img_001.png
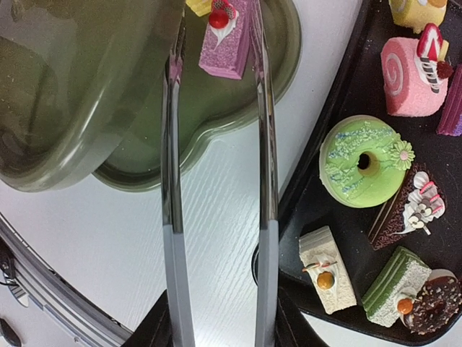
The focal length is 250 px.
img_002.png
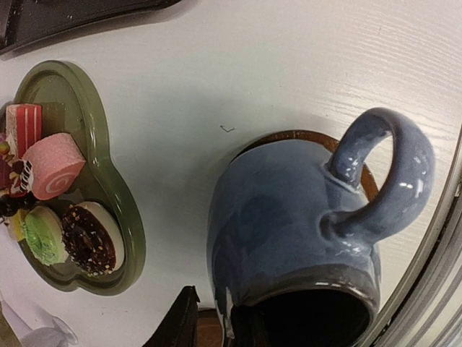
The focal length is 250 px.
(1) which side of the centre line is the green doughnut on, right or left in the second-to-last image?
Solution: right
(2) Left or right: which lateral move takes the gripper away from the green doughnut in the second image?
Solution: right
